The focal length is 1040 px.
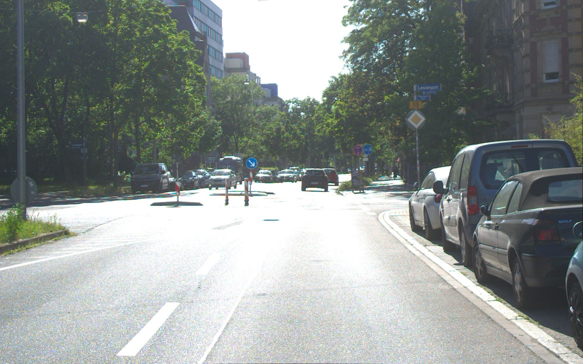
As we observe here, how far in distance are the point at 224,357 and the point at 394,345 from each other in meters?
1.55

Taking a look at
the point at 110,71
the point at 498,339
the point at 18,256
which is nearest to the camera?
the point at 498,339

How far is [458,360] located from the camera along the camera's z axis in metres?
8.33

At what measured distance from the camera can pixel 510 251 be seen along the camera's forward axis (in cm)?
1146

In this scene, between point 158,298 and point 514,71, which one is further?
point 514,71

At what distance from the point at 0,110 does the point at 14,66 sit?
194 inches

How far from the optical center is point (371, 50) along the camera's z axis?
244ft

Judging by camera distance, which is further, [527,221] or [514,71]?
[514,71]

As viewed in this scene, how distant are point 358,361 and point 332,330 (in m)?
1.63

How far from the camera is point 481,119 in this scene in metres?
72.6

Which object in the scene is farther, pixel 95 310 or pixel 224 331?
pixel 95 310

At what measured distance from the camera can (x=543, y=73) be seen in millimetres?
51182

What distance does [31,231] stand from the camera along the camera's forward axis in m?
19.2

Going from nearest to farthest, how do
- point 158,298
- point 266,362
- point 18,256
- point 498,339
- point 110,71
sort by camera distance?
point 266,362 < point 498,339 < point 158,298 < point 18,256 < point 110,71

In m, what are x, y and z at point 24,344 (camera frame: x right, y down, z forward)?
(-2.26, 1.40, 8.86)

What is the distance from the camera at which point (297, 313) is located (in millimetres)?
10763

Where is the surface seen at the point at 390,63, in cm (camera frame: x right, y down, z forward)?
(730, -823, 7509)

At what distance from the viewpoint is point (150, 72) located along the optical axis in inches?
2640

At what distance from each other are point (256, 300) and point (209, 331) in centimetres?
216

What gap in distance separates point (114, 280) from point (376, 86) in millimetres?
60476

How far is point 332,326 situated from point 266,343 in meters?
1.11

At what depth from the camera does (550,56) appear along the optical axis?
5085cm

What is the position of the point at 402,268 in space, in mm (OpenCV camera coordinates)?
(1680, 1334, 15436)
